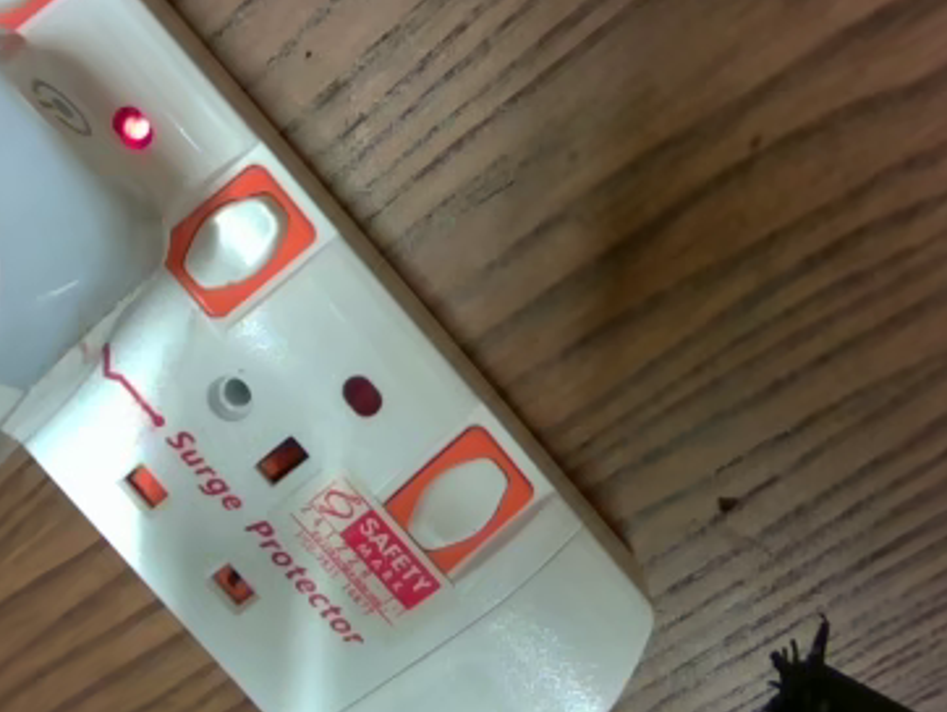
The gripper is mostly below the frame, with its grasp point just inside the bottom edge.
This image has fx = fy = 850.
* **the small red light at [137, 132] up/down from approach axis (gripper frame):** up 5.3 centimetres
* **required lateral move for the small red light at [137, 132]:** left
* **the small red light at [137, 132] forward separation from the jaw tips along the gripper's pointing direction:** 6.4 centimetres
